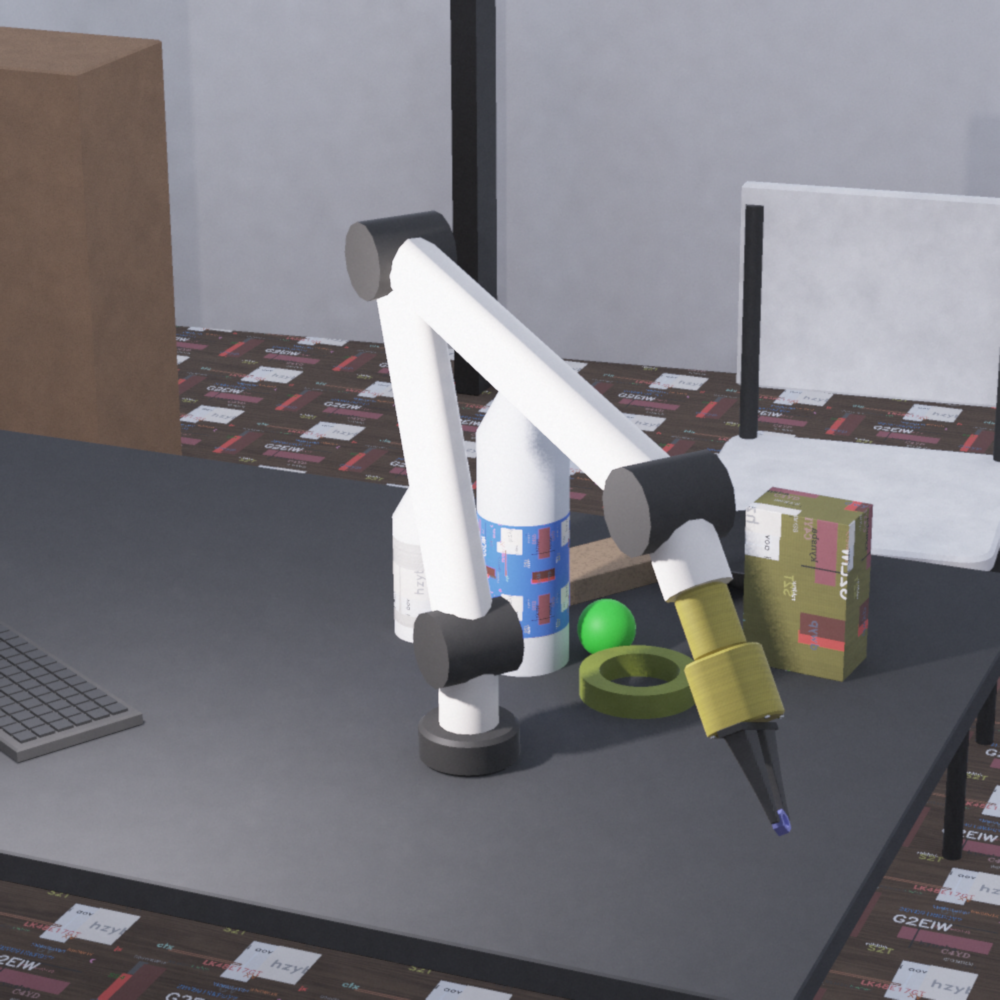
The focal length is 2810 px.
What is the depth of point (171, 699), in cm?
264.6
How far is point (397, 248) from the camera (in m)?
2.432
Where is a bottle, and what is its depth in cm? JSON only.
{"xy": [526, 530], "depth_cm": 263.6}
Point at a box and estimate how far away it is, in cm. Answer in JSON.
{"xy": [808, 581], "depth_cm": 265.6}
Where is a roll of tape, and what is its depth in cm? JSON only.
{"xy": [636, 697], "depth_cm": 259.4}
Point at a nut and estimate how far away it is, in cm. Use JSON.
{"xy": [782, 824], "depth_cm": 206.5}
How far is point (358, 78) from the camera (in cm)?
595.9
